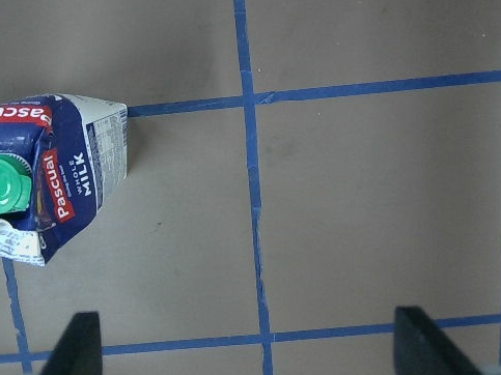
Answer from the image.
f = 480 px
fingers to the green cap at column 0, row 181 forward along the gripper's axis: 9 centimetres
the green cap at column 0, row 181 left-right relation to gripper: Left
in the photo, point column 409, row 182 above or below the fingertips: Above
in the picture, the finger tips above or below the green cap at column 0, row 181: Below
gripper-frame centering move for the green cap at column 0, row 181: Left 12 centimetres; up 3 centimetres
